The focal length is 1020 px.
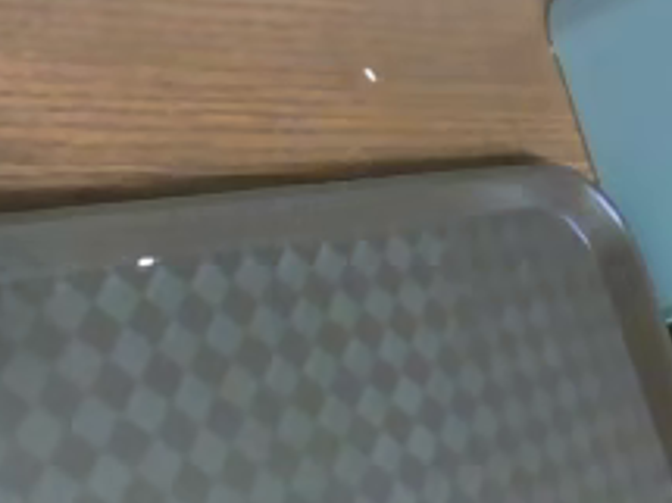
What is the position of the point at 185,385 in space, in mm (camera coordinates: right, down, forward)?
(-48, 43, 323)

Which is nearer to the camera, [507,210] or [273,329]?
[273,329]

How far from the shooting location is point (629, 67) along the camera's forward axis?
487mm

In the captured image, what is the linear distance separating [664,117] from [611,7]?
6.3 centimetres

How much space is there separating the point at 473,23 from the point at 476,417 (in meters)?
0.191

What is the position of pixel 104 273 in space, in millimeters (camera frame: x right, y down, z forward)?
(-73, 7, 317)

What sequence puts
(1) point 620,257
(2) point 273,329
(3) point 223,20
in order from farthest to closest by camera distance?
(1) point 620,257 → (3) point 223,20 → (2) point 273,329

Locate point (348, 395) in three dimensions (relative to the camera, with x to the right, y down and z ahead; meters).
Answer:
(0.004, 0.051, 0.362)

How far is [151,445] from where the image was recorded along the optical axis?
0.309 meters

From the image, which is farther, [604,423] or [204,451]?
[604,423]

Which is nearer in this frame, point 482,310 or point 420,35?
point 482,310

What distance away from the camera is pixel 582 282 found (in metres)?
0.463

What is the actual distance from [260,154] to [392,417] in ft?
0.352

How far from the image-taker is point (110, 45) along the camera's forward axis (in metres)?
0.349

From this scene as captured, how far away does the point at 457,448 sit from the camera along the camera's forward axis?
0.386 metres

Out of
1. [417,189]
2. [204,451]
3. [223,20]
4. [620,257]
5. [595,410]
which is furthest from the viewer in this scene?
[620,257]

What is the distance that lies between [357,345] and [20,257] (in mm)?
129

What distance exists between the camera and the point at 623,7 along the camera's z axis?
1.607 ft

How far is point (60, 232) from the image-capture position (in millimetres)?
310

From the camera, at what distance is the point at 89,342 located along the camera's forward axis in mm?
306

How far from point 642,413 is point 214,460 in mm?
223

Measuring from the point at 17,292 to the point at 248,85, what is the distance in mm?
129

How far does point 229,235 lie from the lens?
1.148 feet
